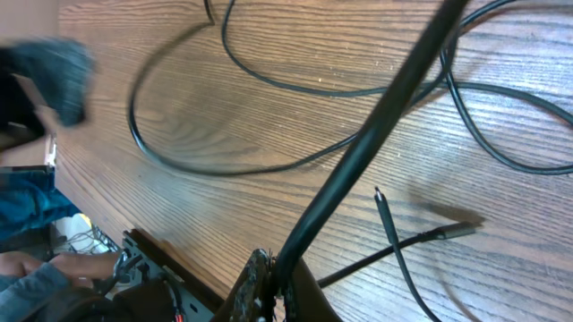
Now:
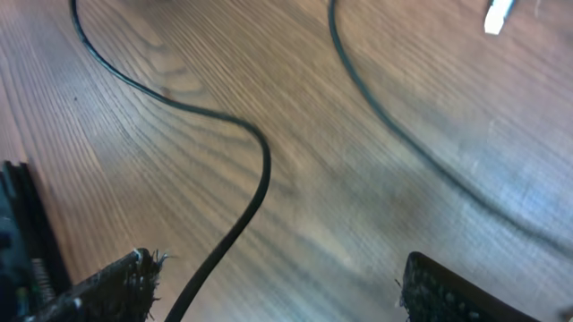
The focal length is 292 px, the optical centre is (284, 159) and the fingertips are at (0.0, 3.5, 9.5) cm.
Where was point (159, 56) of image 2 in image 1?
[166, 124]
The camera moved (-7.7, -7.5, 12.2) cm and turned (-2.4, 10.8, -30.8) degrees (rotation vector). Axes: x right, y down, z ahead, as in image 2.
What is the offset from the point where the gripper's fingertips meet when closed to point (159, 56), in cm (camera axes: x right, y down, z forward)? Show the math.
Same point in image 1: (166, 124)
Lens distortion: small
With the camera's turn undone = (166, 124) rotated by (2.4, -10.8, 30.8) degrees = (140, 31)
Shift in y = 31 - 56 = -25 px
Pixels from centre = 31 - 159 = -128 px
Depth = (focal length * move down - pixels from centre * move ahead) / shift = (292 * (-7.5) - (-128) * 12.2) / (-25) = (-2190 - (-1561.6)) / (-25) = -628.4 / (-25) = 25.1 cm
Right of the camera = (x - centre x) * depth / focal length = (159 - 284) * 25.1 / 292 = -10.7 cm
Down from the camera = (y - centre y) * depth / focal length = (56 - 159) * 25.1 / 292 = -8.9 cm
Offset = (right, down, depth) - fingertips = (-10.7, -8.9, 25.1) - (0.0, 3.5, 9.5) = (-10.7, -12.4, 15.6) cm
Between the fingers? no
